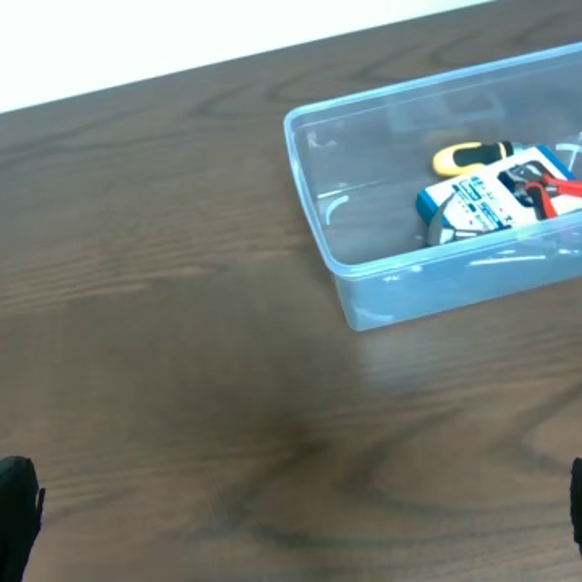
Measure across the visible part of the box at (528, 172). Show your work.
Real size ≈ 19.7 cm
Opposite edges: (502, 61), (555, 281)
Size in pixels = √((555 - 502)² + (281 - 61)²) = 226 px
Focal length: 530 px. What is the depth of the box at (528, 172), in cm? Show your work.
Distance from the camera = focal length × real size / size in pixels = 530 × 19.7 / 226 = 46.2 cm
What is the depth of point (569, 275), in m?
0.43
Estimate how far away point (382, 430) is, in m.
0.38
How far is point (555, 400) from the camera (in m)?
0.38
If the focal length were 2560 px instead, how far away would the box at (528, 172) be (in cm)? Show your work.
Distance from the camera = focal length × real size / size in pixels = 2560 × 19.7 / 226 = 223.2 cm
